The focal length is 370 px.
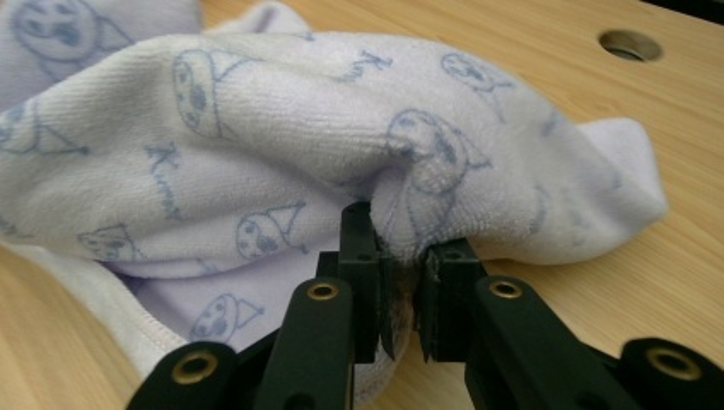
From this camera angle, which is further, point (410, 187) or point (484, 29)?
point (484, 29)

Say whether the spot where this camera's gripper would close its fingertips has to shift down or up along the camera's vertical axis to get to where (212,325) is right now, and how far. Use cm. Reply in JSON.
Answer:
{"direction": "down", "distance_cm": 4.3}

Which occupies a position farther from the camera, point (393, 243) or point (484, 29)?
point (484, 29)

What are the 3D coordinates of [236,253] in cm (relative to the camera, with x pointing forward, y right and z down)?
(13.8, -4.7, 1.8)

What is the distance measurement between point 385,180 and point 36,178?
0.338ft

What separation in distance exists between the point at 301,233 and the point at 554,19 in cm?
33.2

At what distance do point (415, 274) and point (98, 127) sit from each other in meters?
0.10

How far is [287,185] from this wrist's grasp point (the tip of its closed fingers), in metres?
0.04

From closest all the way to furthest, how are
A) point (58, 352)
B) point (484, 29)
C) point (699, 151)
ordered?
point (58, 352) → point (699, 151) → point (484, 29)

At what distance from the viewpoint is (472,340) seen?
0.08 m

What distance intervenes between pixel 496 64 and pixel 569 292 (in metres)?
0.19

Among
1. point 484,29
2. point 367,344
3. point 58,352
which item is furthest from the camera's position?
point 484,29

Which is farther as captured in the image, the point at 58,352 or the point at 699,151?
the point at 699,151

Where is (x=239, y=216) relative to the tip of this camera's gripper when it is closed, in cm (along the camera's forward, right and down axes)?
(1.8, -5.2, -0.3)

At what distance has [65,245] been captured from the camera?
137mm

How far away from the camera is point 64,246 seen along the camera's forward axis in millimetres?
139

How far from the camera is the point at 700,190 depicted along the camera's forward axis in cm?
21.5

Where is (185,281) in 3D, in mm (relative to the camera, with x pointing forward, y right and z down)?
(165, -79, 34)

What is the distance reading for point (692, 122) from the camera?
0.818 ft

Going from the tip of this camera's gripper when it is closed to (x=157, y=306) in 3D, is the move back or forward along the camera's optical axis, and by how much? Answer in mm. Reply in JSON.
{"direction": "forward", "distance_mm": 49}

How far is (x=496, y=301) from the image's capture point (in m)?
0.07

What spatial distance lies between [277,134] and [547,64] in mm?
276

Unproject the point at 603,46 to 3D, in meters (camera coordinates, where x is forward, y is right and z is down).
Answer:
(0.311, 0.205, -0.133)

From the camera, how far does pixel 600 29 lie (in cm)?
32.1

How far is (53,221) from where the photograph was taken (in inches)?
4.78

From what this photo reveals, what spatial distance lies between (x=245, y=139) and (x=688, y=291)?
0.21m

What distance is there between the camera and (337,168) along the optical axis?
0.303ft
